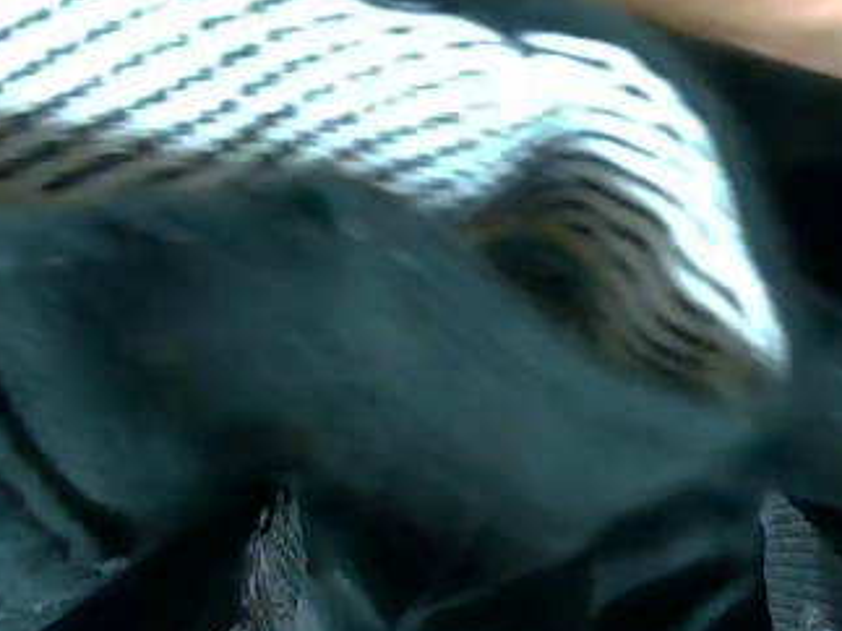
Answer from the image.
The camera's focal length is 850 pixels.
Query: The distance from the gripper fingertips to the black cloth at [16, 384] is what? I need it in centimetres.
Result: 5.6 centimetres.
